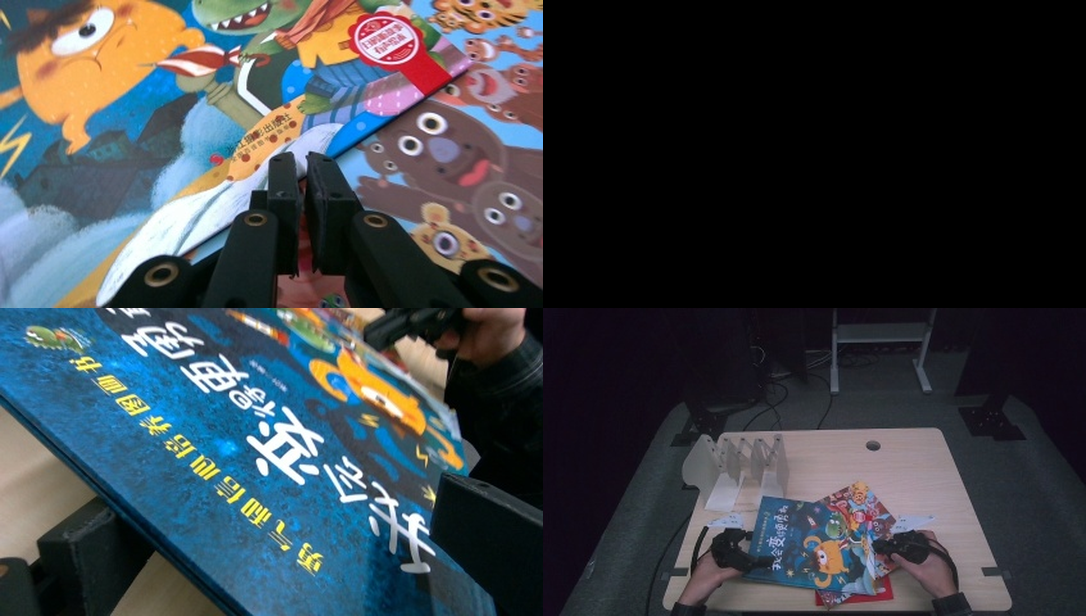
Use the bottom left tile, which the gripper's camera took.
i need the depth for the blue book at (256,436)
Answer in inches. Number only.
3.9
closer to camera: the spot at pixel (525,531) or the spot at pixel (381,569)?
spot at pixel (525,531)
How far away from the viewer does the spot at pixel (109,442) sit in inches? Number only.
2.8
The spot at pixel (506,539) vs the spot at pixel (489,475): is the first one farther from the camera? Write 1 for yes and 0 for no.
0
Depth estimate for the spot at pixel (419,345), please. Answer in inches. Number only.
18.7
How far does the spot at pixel (123,602) lie from the point of view of this shot in inches? Number only.
4.7
If you measured straight from the blue book at (256,436) to the spot at pixel (525,531) with a ruler, what would you get in inches? Number only.
3.0
